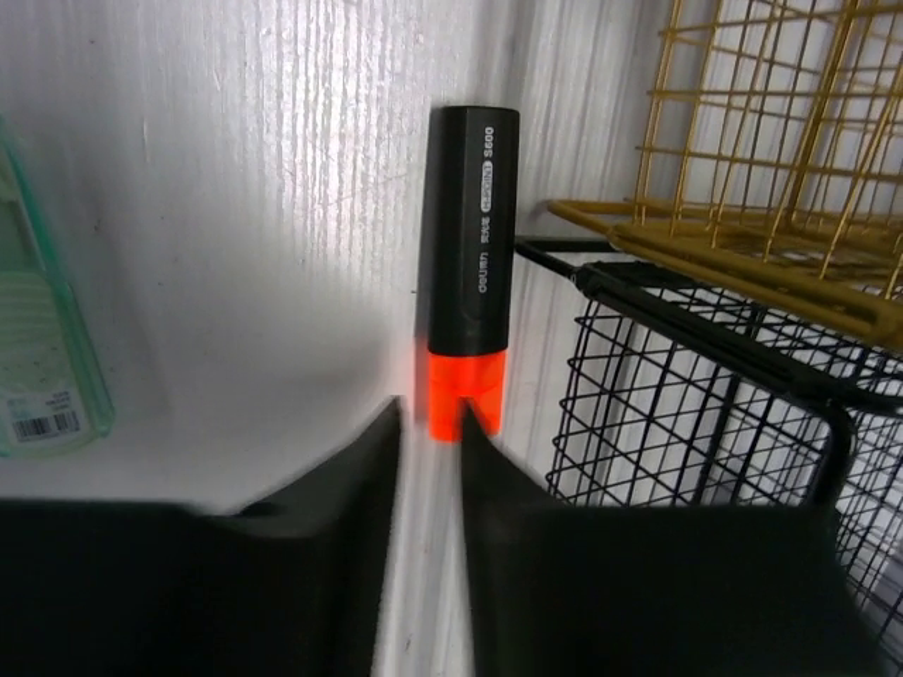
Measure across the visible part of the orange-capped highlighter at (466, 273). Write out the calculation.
True span ≈ 2.4 cm
Edge pixels: (434, 273), (511, 275)
Span in pixels = sqrt((511 - 434)^2 + (275 - 273)^2) = 77 px
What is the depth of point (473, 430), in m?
0.12
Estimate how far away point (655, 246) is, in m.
0.13
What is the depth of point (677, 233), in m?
0.16
